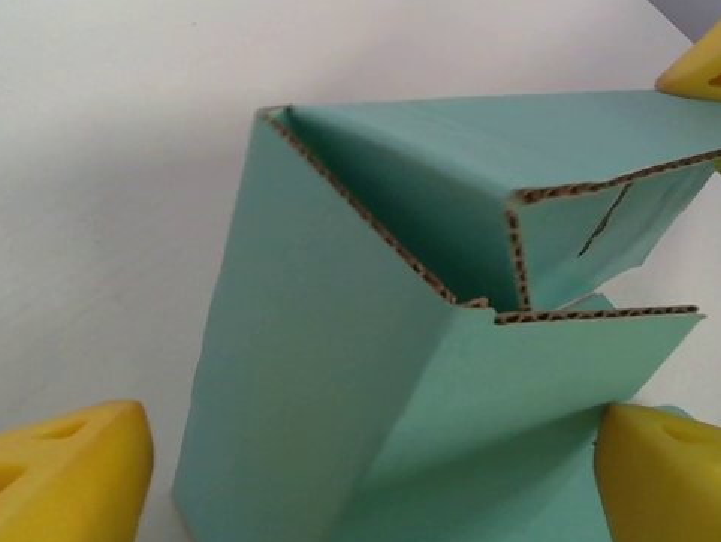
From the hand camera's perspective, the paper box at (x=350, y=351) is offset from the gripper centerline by 3 cm up.
